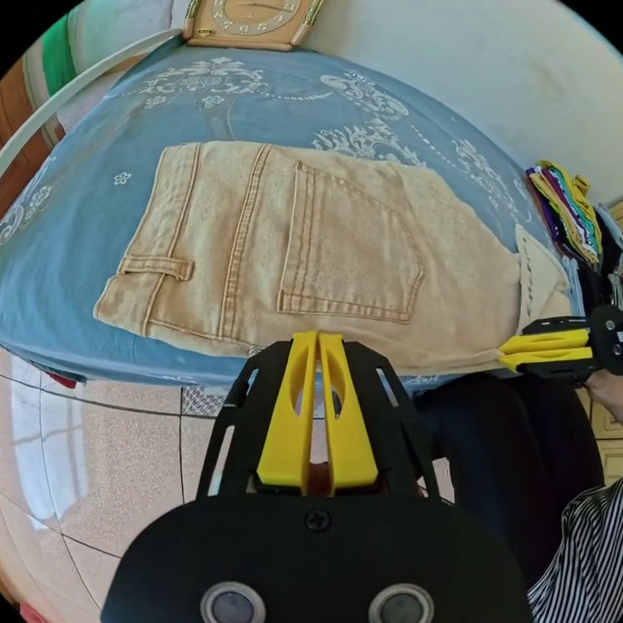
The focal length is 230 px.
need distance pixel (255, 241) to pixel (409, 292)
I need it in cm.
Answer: ~16.8 cm
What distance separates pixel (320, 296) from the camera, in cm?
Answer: That's 20.5 cm.
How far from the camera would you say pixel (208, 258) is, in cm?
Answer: Its depth is about 19.3 cm.
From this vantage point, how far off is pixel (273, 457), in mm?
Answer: 61 mm from the camera.
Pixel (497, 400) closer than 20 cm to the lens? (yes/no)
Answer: no
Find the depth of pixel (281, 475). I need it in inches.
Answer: Somewhere near 2.2 in.
